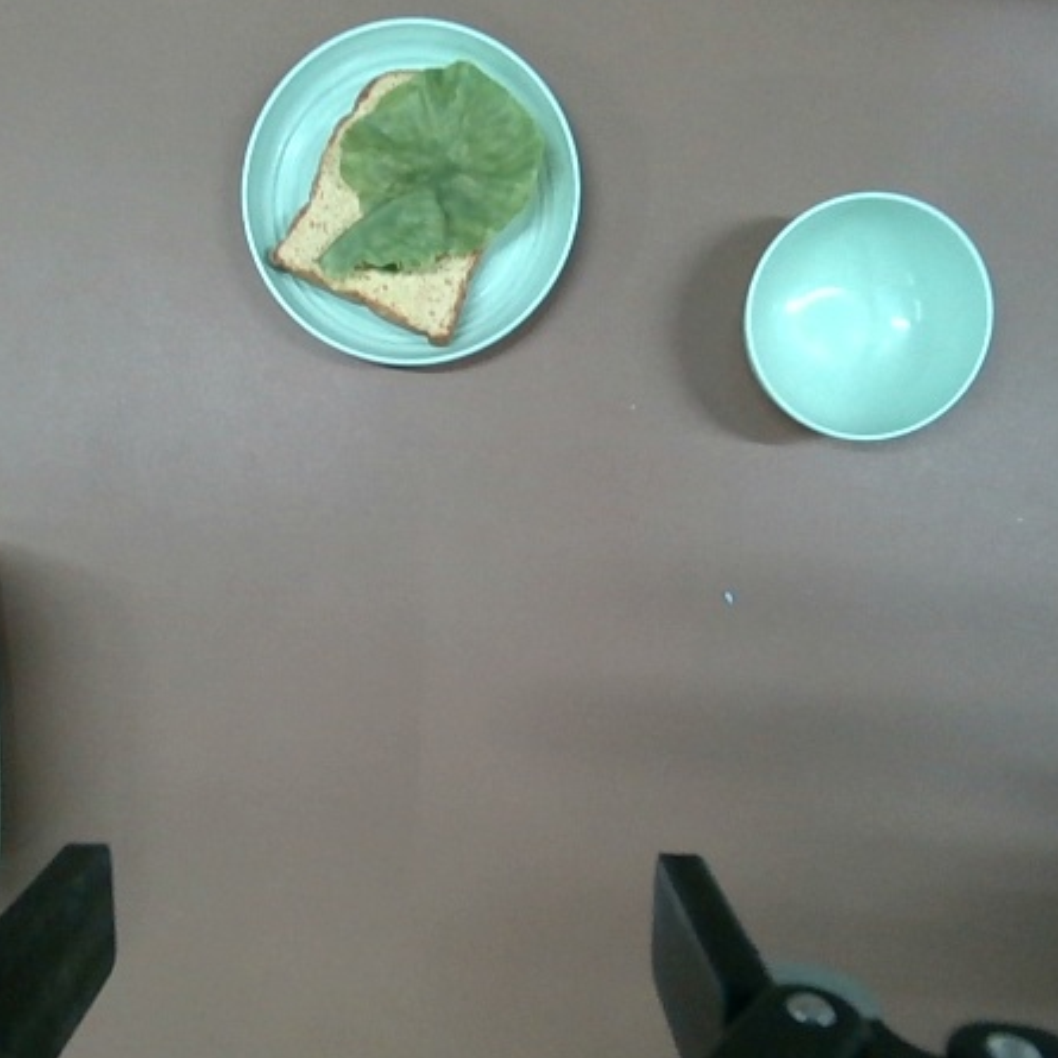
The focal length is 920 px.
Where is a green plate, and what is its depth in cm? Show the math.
Pixel: (521, 265)
Opposite edges: (243, 192), (578, 192)
Size in the image = 578 - 243 = 335 px
True size ≈ 19.9 cm
Depth = focal length * true size / size in the image = 920 * 19.9 / 335 = 54.7 cm
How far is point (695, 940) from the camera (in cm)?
12.5
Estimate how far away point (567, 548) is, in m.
0.579
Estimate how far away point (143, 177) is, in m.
0.568
